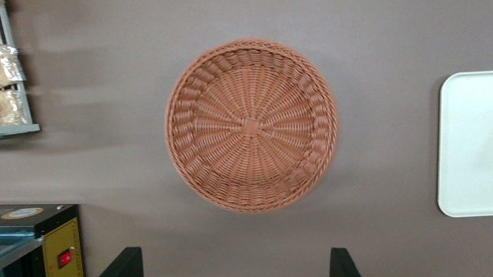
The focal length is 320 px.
Along the gripper's pointing direction, the basket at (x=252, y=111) lies ahead of the fingertips by 43 cm.
